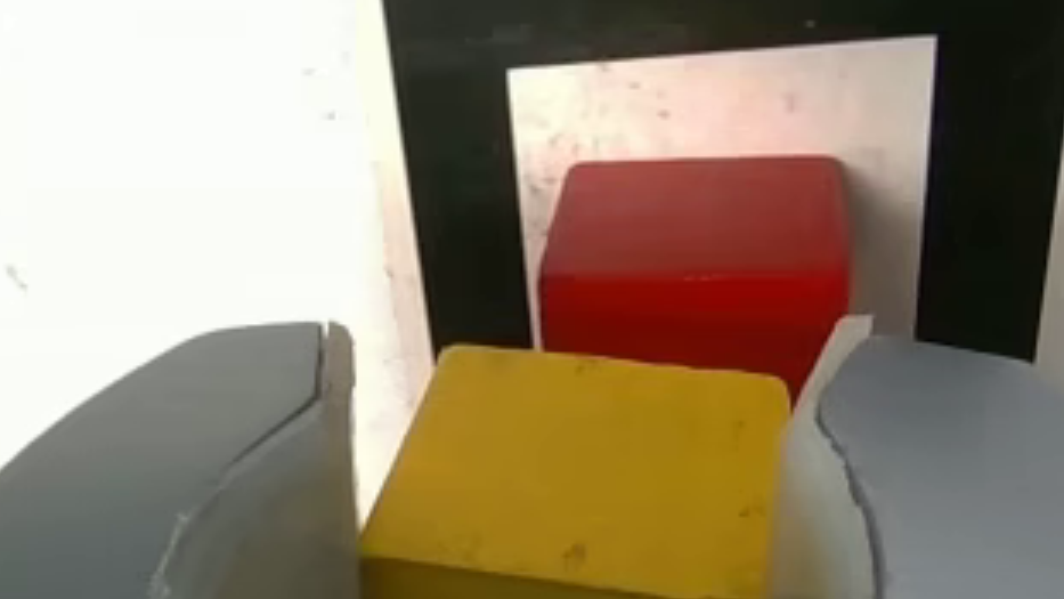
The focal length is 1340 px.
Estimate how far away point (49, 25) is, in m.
0.219
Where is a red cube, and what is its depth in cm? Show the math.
Position in the image: (679, 258)
Edges: (542, 277), (846, 277)
Span in the image = 846 - 542 = 304 px
Real span ≈ 3.9 cm
Distance from the camera = focal length × real span / span in the image = 1340 × 3.9 / 304 = 17.2 cm
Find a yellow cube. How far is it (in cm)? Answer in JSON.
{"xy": [566, 539], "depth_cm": 12.1}
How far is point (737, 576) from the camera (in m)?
0.115
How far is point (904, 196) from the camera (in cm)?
20.1
